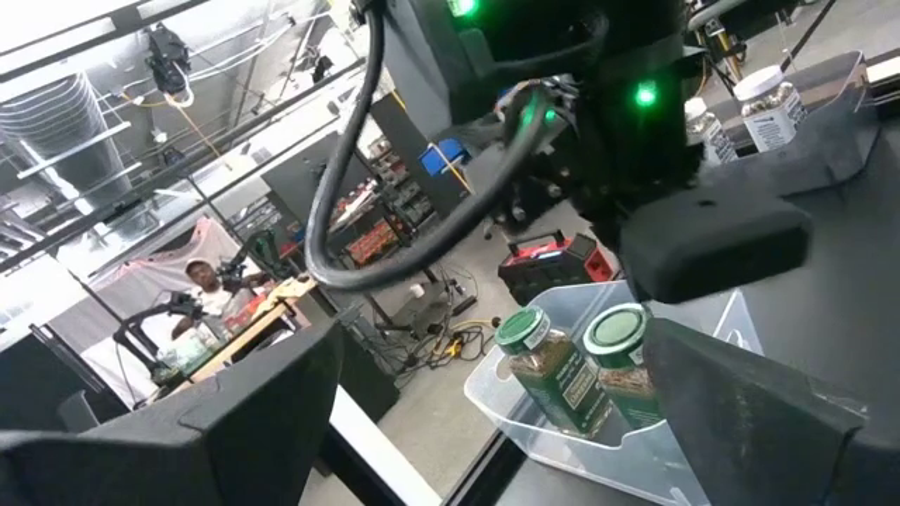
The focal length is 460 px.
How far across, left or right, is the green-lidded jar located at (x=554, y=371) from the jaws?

2.6 inches right

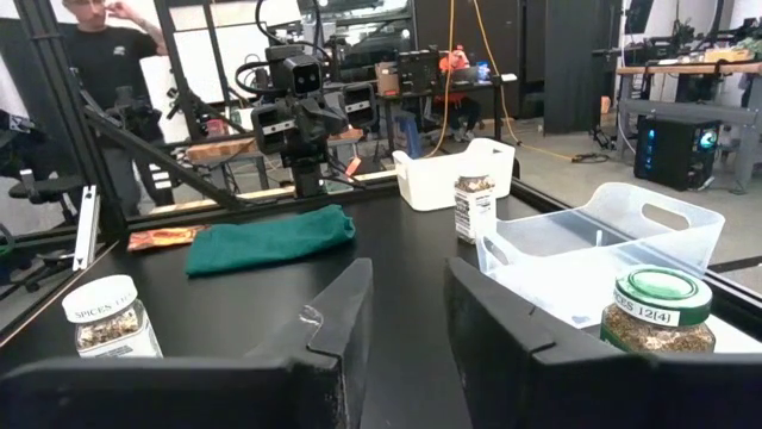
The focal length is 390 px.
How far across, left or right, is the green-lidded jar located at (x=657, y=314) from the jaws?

5.5 inches right

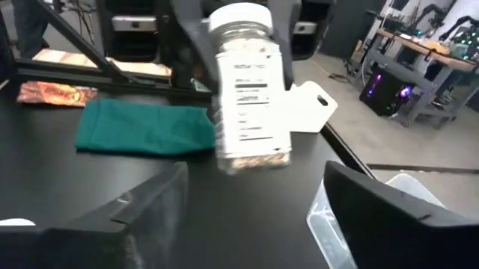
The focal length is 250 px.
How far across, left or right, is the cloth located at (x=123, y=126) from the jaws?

8.8 inches left

